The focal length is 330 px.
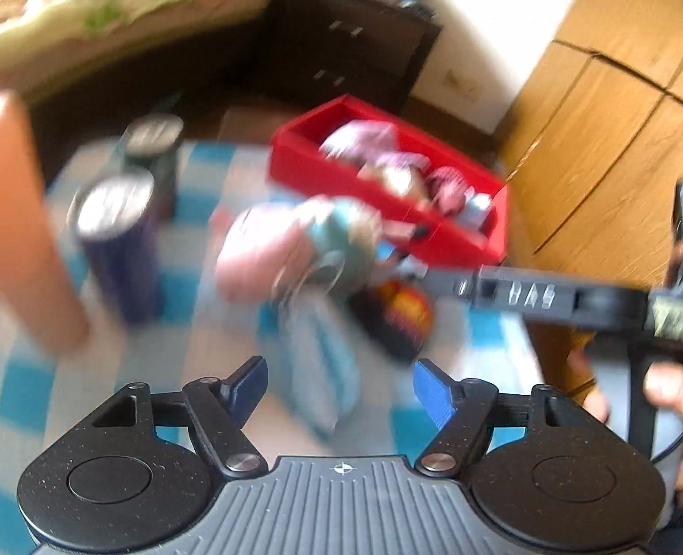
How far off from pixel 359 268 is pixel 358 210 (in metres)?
0.048

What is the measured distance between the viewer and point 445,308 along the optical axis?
0.336m

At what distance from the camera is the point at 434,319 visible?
1.057 ft

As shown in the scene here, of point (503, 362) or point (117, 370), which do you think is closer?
point (117, 370)

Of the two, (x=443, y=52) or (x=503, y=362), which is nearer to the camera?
(x=503, y=362)

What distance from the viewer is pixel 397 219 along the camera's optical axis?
32.9 centimetres

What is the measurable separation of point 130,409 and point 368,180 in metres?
0.287

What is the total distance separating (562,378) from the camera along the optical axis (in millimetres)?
514

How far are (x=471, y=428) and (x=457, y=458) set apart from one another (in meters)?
0.014

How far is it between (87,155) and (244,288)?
1.039ft

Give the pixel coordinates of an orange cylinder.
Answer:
(25, 220)

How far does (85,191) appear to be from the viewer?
149 millimetres

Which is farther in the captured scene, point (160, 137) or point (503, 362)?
point (503, 362)

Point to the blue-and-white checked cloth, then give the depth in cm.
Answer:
(202,308), 25.1 cm

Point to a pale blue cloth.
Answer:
(317, 370)

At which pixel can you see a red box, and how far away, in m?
(299,158), 0.329 m

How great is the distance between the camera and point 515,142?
3.344ft

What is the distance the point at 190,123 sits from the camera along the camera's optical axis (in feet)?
2.690

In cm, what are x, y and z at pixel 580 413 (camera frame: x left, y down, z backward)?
(-6.7, 3.7, -6.9)

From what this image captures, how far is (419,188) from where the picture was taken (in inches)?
13.14

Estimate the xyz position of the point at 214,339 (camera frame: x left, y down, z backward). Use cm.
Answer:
(9.8, 4.7, -24.0)
